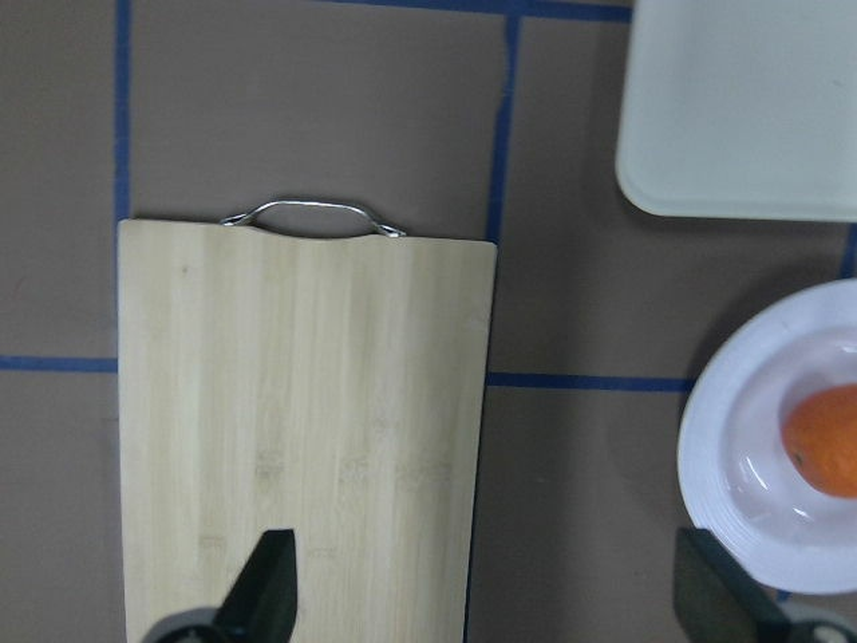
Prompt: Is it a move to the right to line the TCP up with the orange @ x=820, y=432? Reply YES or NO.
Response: YES.

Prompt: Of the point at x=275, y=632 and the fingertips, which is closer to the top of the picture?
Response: The fingertips are closer to the top edge than the point at x=275, y=632.

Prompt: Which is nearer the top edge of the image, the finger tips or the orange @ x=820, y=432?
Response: The orange @ x=820, y=432 is closer to the top edge than the finger tips.

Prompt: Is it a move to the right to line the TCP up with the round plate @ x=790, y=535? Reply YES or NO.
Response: YES.

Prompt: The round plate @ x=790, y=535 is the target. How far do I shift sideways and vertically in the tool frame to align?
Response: Move 24.8 cm right and 12.6 cm down.

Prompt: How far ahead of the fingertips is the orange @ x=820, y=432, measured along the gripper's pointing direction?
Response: Around 23.8 cm forward.

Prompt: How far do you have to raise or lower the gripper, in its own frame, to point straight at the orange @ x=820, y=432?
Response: Go 3.9 cm down.

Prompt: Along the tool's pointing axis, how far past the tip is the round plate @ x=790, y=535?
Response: 27.6 cm from the fingertips.

